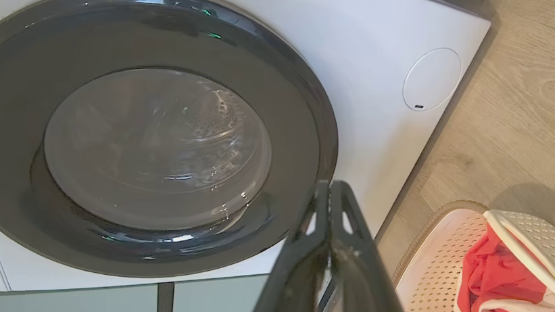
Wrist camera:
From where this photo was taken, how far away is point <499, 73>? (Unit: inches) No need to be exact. 19 inches
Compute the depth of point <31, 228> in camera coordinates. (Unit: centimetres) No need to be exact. 52 centimetres
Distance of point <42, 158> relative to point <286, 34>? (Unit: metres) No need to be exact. 0.36 metres
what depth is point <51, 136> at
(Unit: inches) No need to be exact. 19 inches
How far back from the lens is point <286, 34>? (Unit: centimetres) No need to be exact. 43 centimetres
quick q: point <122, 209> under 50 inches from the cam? yes
